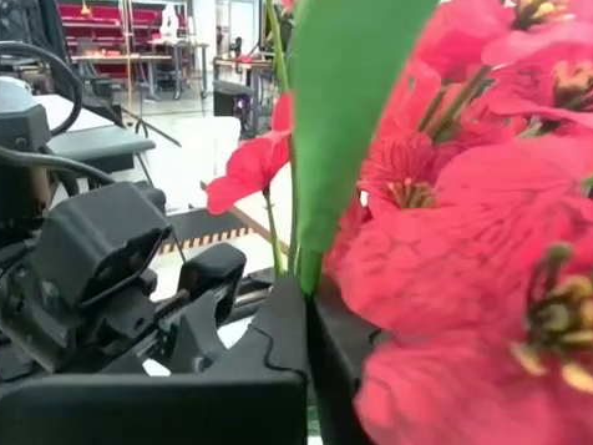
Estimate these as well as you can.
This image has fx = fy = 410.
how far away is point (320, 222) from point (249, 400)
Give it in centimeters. roughly 5.2 centimeters
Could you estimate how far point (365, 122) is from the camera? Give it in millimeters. roughly 70 millimeters
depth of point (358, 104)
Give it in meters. roughly 0.068 meters
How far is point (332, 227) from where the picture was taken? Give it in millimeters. roughly 83 millimeters
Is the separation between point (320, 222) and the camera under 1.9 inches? no
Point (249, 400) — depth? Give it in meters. roughly 0.034 meters
